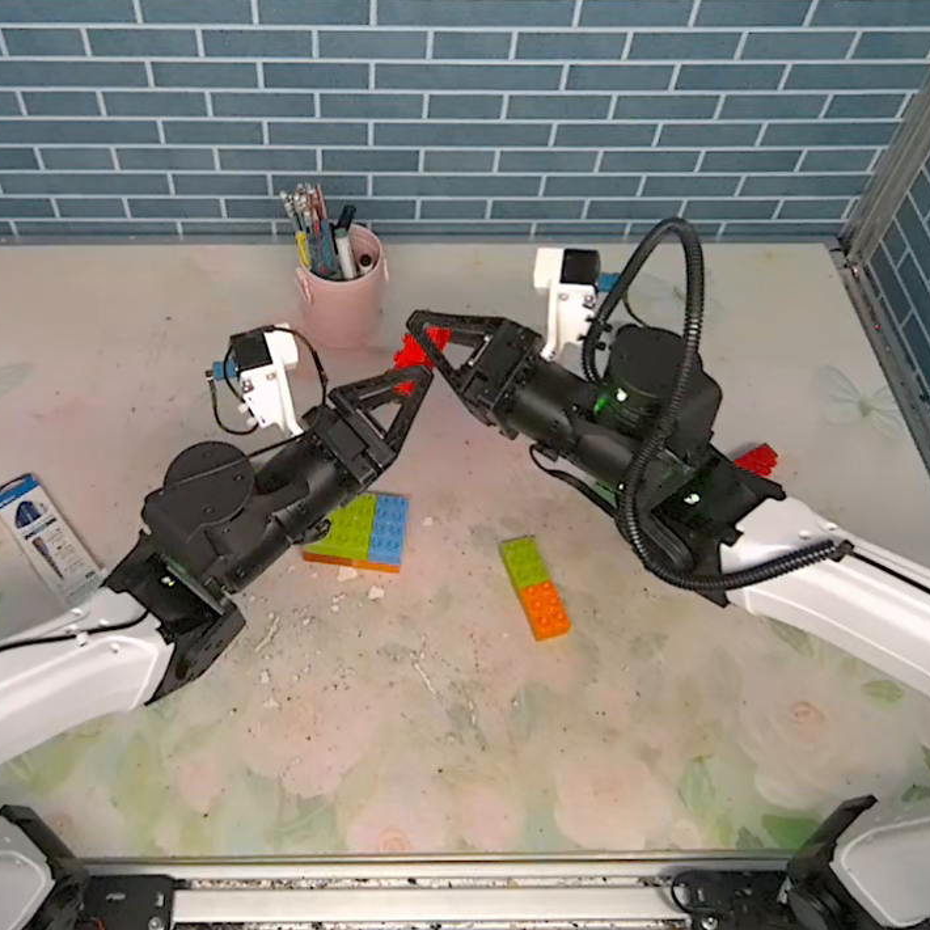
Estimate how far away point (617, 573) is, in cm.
95.3
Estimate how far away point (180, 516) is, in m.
0.58
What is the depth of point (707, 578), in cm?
60.1
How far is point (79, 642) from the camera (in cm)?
55.4
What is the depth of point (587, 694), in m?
0.87
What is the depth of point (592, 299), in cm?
71.0
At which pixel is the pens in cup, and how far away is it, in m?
(321, 244), 1.036 m
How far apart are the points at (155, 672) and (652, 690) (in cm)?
50.1
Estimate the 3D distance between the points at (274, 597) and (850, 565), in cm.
54.8
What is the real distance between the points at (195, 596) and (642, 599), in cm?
48.8
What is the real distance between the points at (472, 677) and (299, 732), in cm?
16.4
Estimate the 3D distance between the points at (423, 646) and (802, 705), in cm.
34.4
